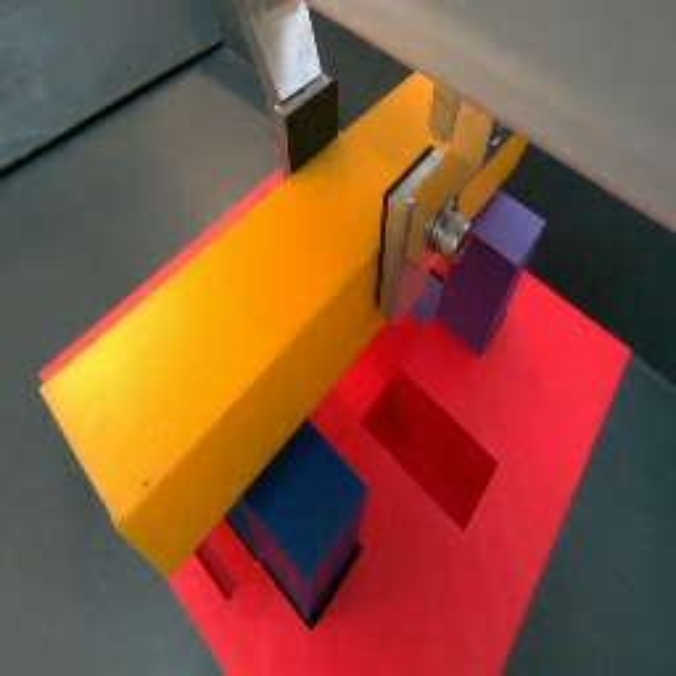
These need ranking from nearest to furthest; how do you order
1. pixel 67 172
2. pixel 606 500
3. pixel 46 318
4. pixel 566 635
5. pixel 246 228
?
pixel 246 228 < pixel 566 635 < pixel 606 500 < pixel 46 318 < pixel 67 172

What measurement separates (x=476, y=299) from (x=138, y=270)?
0.25 m

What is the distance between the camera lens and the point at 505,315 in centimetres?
23.8

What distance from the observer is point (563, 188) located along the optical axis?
11.13 inches

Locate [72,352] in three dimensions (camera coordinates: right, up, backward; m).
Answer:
(-0.137, -0.006, -0.217)

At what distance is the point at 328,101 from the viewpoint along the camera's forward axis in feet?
0.44

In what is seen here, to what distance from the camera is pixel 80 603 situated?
0.701 ft

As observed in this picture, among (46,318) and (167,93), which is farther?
(167,93)

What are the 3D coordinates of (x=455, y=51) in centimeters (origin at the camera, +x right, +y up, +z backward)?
(1.9, 3.2, -6.1)

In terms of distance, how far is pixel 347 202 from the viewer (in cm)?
12.8

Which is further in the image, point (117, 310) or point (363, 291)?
point (117, 310)

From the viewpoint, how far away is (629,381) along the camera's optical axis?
0.29 m

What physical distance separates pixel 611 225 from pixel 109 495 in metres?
0.31

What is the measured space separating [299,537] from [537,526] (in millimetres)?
119

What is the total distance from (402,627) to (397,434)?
0.329 ft

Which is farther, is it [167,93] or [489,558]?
[167,93]

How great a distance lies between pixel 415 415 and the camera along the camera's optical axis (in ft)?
0.77

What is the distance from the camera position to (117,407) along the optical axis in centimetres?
9.4

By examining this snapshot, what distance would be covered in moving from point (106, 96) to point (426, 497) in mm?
408

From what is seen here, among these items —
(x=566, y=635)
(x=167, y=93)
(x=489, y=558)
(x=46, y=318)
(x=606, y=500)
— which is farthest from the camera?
(x=167, y=93)

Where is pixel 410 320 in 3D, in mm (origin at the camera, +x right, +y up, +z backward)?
(48, 8, -249)

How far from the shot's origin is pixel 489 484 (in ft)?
0.64

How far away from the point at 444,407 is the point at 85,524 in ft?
0.67
